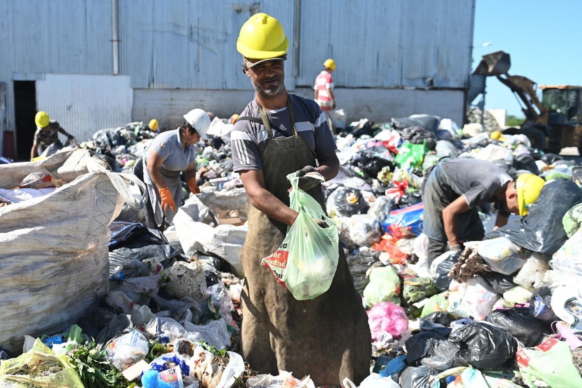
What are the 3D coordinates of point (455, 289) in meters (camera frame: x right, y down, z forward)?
(1.21, 0.70, 4.04)

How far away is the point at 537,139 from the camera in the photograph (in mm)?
15891

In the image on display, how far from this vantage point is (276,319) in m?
2.83

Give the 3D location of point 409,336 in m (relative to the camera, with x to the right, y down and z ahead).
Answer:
(0.79, 0.95, 3.65)

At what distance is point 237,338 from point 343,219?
335 cm

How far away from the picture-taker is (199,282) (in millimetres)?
3746

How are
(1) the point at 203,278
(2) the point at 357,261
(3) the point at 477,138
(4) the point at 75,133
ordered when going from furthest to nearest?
(4) the point at 75,133 > (3) the point at 477,138 > (2) the point at 357,261 > (1) the point at 203,278

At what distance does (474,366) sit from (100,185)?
231 cm

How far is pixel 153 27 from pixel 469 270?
486 inches

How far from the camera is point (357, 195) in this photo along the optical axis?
7.22 meters

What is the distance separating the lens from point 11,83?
45.5ft

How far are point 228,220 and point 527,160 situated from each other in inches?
255

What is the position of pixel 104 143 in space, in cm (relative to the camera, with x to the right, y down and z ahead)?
(-408, -111, 1202)

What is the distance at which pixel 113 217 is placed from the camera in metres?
3.20

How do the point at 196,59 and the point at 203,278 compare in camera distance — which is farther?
the point at 196,59

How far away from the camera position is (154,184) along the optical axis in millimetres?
5078

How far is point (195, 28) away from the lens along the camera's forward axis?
14.3 metres

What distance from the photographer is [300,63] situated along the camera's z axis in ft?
48.8

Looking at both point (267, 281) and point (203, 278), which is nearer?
point (267, 281)

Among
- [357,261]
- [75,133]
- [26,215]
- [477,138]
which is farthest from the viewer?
[75,133]

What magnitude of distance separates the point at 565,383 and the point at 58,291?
2.61 metres

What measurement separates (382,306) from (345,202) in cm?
318

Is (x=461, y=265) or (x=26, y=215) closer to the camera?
(x=26, y=215)
